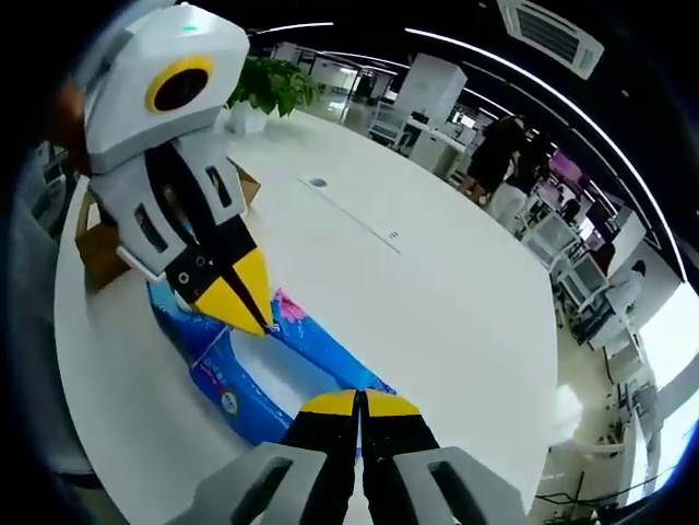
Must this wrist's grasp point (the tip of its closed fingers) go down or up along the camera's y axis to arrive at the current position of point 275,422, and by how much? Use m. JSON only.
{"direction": "down", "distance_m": 0.023}

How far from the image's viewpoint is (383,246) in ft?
1.328

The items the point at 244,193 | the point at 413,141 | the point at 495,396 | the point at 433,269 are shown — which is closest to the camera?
the point at 495,396

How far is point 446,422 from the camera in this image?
226 mm

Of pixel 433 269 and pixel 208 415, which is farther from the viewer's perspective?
pixel 433 269

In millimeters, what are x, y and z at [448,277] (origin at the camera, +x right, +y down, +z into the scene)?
(167, -7, 413)

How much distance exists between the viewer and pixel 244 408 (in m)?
0.107

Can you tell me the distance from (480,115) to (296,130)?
6154 millimetres

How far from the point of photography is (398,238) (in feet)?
1.430

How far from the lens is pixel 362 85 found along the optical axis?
14.111 ft

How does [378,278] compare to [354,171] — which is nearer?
[378,278]

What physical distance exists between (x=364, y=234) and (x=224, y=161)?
0.322 meters

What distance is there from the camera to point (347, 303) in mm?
299

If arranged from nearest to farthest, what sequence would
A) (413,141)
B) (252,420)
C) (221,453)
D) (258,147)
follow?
(252,420) < (221,453) < (258,147) < (413,141)

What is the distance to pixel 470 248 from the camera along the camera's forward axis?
20.78 inches

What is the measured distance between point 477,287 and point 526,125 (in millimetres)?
2421

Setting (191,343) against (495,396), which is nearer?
(191,343)

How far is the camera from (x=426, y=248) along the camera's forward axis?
1.475 feet

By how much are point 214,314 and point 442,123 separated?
19.230ft

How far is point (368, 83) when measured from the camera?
421.6 cm

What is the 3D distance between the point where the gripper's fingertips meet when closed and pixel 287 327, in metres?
0.065

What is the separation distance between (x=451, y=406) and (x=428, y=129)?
10.950 ft

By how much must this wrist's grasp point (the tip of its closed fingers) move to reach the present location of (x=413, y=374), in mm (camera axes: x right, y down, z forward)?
(54, 58, 131)

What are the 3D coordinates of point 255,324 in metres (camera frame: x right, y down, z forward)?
(-0.058, 0.024, 0.118)

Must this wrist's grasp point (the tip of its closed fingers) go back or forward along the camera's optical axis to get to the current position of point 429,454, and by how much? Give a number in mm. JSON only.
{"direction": "back", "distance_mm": 77}

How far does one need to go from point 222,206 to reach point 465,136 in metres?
5.682

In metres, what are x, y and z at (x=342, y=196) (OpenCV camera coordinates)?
(-0.037, -0.184, 0.477)
